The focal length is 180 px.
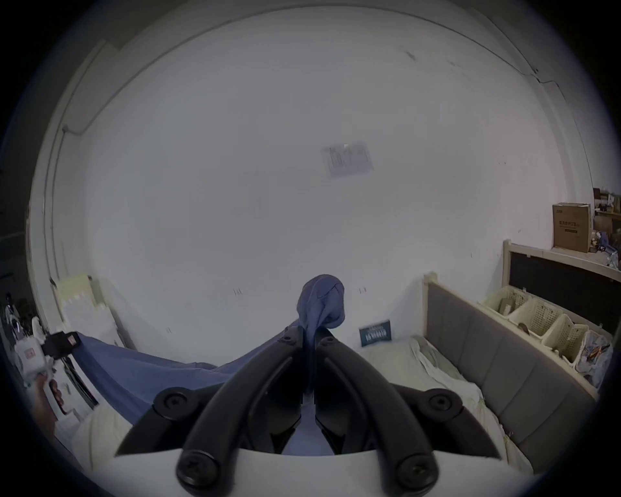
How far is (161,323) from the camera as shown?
84.2 centimetres

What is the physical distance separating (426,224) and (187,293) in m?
1.32

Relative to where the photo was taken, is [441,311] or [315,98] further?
[315,98]

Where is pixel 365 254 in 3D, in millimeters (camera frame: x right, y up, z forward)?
(257, -28, 840)

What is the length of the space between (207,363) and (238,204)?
97.3cm

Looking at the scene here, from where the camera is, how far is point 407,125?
0.76 meters

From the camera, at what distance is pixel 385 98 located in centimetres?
73.7

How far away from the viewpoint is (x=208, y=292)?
2.724 feet

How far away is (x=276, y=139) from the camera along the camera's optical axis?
755 millimetres

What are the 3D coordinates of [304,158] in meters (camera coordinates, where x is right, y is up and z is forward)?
(-0.030, 0.410, 0.773)

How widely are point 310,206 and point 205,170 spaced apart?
555mm

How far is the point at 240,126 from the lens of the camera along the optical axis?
735mm

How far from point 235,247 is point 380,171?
0.78 metres

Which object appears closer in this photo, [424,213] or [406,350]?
[406,350]

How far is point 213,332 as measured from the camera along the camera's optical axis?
0.86 meters

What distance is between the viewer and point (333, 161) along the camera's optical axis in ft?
2.56

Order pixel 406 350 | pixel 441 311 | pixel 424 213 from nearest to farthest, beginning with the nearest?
1. pixel 441 311
2. pixel 406 350
3. pixel 424 213

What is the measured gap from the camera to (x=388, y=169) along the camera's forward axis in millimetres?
793

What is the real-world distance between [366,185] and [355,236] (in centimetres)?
24.3

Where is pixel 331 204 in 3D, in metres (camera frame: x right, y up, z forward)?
(0.092, 0.201, 0.804)

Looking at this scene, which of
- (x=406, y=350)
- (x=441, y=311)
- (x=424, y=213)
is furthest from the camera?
(x=424, y=213)

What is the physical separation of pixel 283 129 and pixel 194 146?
0.48m

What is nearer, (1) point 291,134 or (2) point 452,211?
(1) point 291,134
